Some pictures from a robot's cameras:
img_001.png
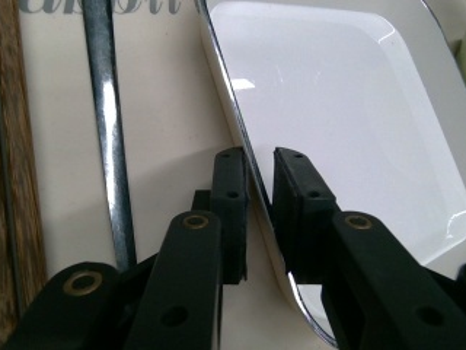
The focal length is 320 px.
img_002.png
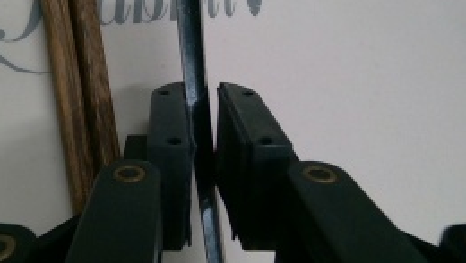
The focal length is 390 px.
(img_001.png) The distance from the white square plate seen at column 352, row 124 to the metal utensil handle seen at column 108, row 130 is 11.0cm.
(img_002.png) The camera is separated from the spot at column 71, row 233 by 6.4cm.
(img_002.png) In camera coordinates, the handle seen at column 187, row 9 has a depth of 8.1cm.
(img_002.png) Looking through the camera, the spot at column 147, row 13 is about 11.4cm away.
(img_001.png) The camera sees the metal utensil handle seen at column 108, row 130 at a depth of 9.9cm.
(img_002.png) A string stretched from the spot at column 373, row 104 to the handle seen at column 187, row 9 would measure 12.4cm.
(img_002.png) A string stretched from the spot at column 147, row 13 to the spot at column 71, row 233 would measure 7.3cm.
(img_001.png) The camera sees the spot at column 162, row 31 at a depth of 11.7cm.
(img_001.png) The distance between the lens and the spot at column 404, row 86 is 17.9cm.
